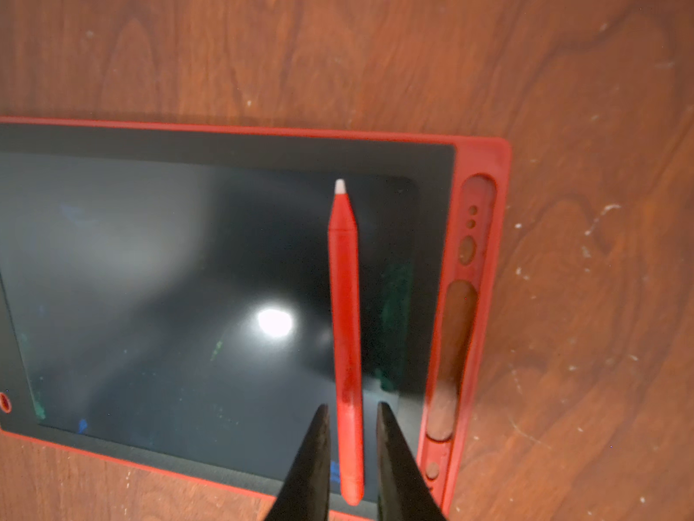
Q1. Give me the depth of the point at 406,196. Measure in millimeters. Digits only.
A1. 88

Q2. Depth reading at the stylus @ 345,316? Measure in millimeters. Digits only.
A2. 90

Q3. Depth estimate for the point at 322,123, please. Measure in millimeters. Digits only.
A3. 88

